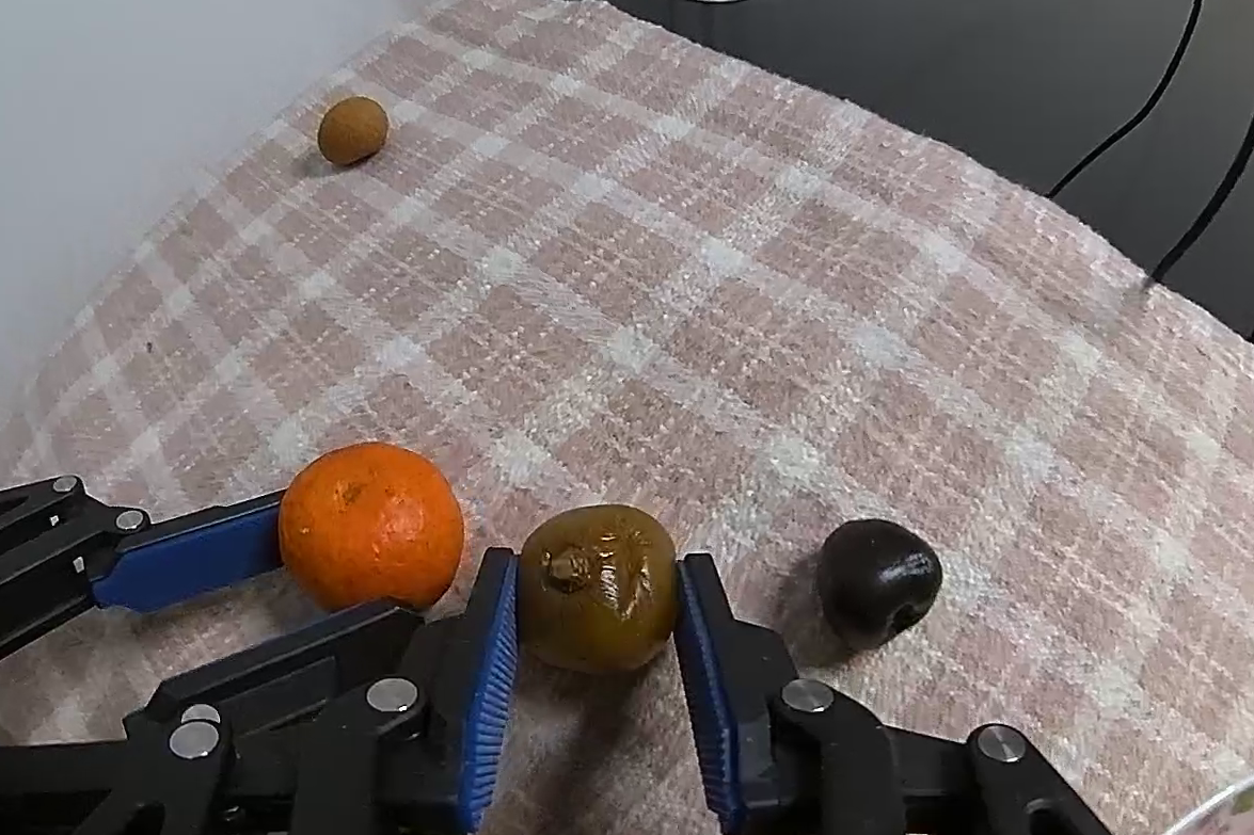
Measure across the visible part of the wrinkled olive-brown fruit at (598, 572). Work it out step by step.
Physical size ≈ 3.1 cm
Edge pixels: (598, 504), (598, 673)
Apparent size = 673 − 504 = 169 px
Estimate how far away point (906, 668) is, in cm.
11.7
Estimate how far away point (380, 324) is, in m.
0.183
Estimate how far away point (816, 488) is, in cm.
13.9
